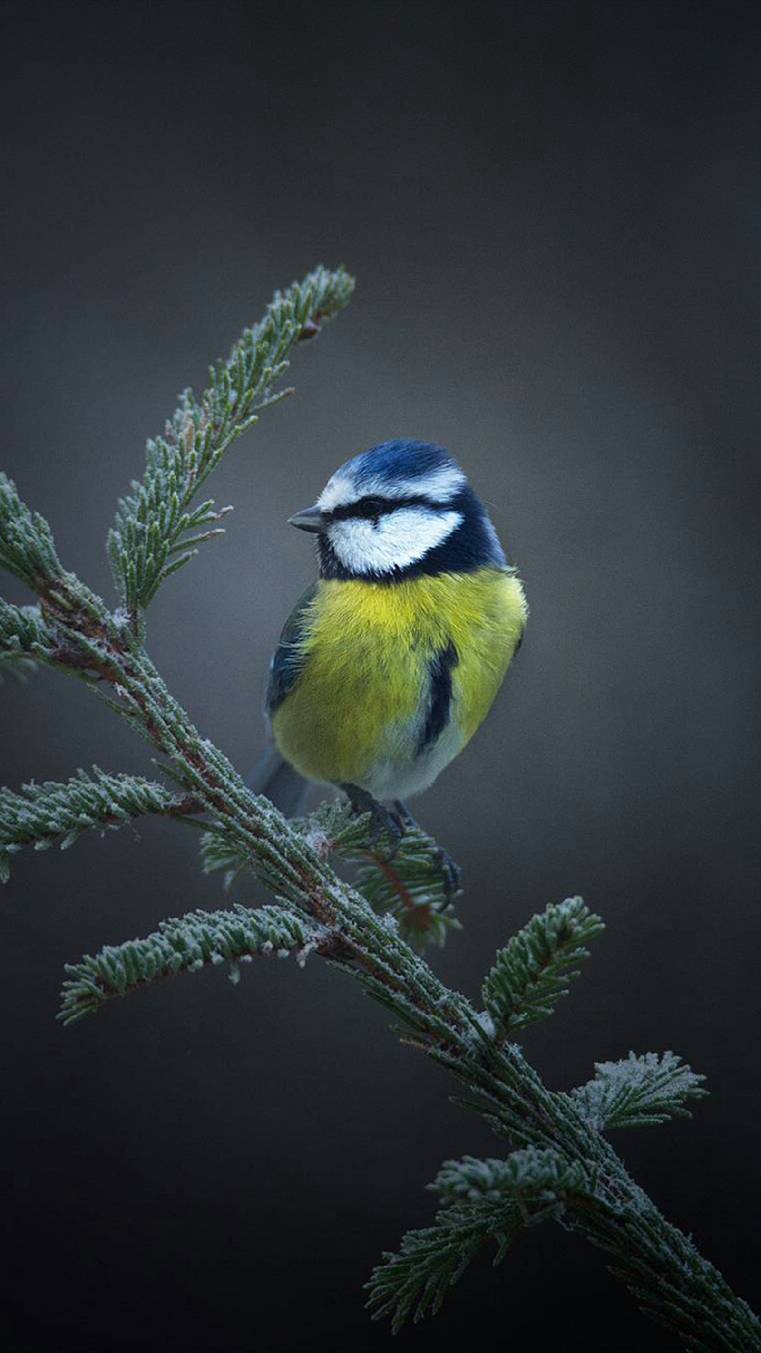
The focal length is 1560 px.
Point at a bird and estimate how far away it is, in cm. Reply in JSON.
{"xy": [390, 633], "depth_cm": 31.5}
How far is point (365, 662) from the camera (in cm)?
31.6
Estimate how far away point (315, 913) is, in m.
0.23
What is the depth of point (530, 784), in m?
0.44
